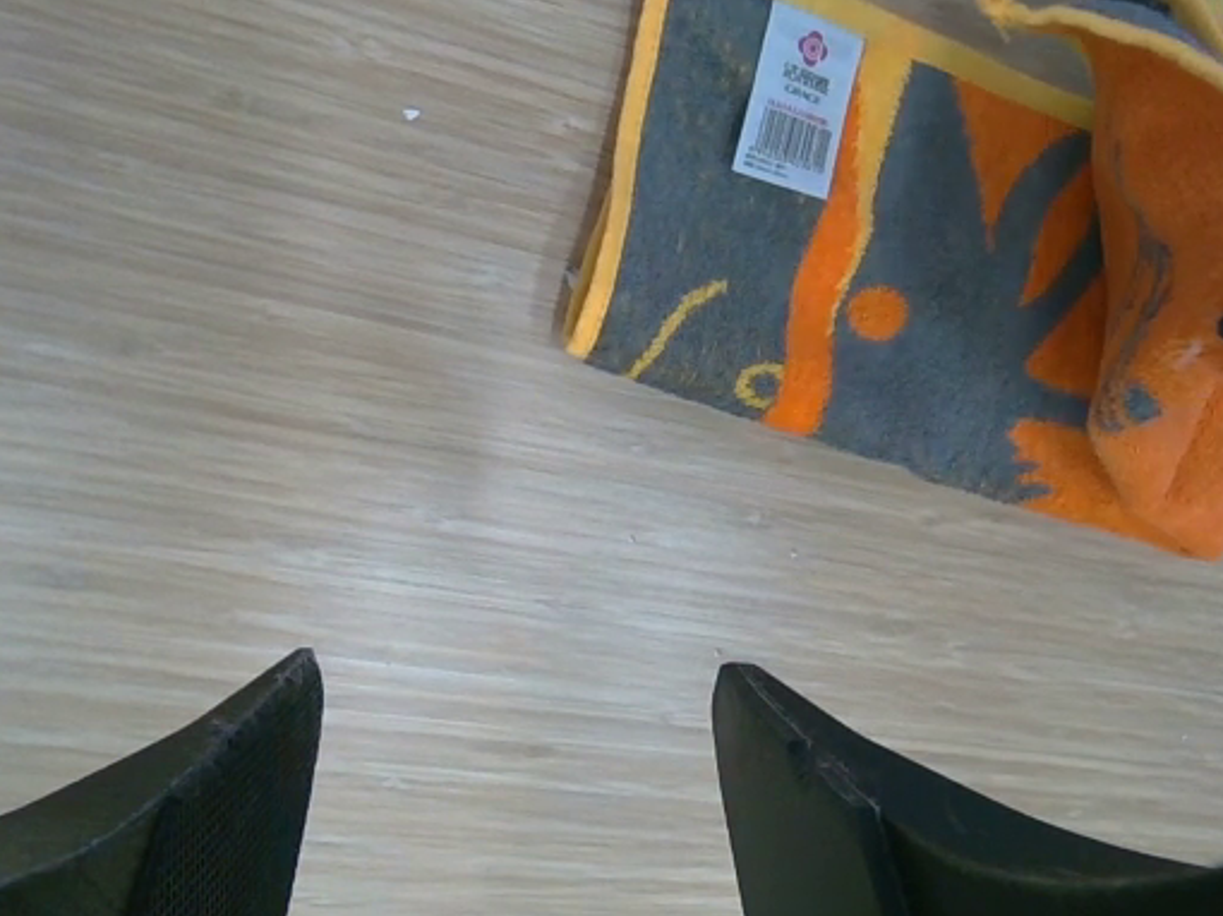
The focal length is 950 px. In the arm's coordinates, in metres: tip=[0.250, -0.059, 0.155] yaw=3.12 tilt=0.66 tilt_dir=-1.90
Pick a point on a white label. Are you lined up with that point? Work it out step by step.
White label: pixel (809, 65)
Going straight down, the gripper lands at: (420, 500)
Offset right in the image ≈ 0.113 m
Offset up in the image ≈ 0.125 m
Image right, in the arm's axes = (cos(yaw), sin(yaw)) = (cos(3.12), sin(3.12)) = (-1.000, 0.022)
Image up, in the arm's axes = (-sin(yaw), cos(yaw)) = (-0.022, -1.000)
Move = offset right × image right + offset up × image up = 0.113 × (-1.000, 0.022) + 0.125 × (-0.022, -1.000) = (-0.116, -0.123) m
Target = tip + move = (0.250, -0.059) + (-0.116, -0.123) = (0.134, -0.182) m
Distance to move = √((-0.116)² + (-0.123)²) = 0.169 m
Lined up (within 0.02 m)? 0.169 ≥ 0.02, so no
